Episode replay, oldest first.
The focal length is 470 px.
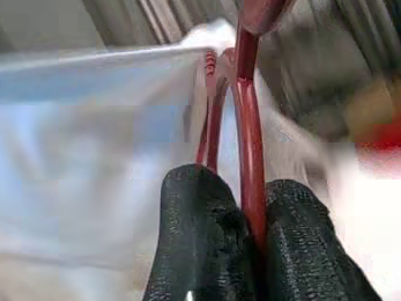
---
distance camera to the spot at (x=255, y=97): 9.3 centimetres
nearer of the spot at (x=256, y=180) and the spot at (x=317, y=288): the spot at (x=317, y=288)
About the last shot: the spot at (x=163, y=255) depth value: 7.1 centimetres
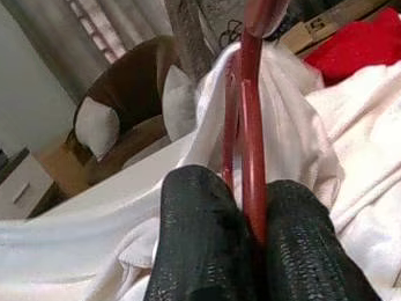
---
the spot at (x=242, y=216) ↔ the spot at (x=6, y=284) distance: 27.3 centimetres
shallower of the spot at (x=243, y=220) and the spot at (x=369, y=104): the spot at (x=243, y=220)
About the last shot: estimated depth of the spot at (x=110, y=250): 28.9 centimetres
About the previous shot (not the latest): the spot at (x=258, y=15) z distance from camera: 7.7 centimetres
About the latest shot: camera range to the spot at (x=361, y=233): 26.2 centimetres
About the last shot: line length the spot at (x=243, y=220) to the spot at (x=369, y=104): 29.4 centimetres
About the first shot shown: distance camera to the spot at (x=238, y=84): 9.3 centimetres
